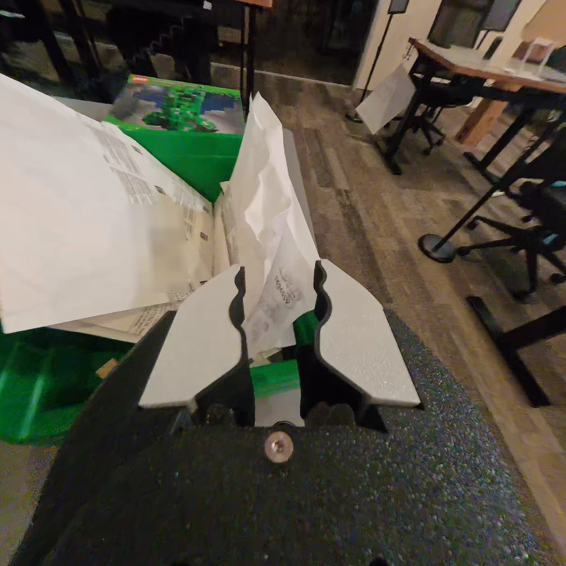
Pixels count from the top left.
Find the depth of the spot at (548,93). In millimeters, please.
1641
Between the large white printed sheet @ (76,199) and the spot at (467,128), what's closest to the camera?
large white printed sheet @ (76,199)
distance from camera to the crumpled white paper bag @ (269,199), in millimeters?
147
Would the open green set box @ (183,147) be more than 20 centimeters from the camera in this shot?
Yes
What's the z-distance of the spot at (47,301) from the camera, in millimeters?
129
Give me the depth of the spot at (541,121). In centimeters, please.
344.7
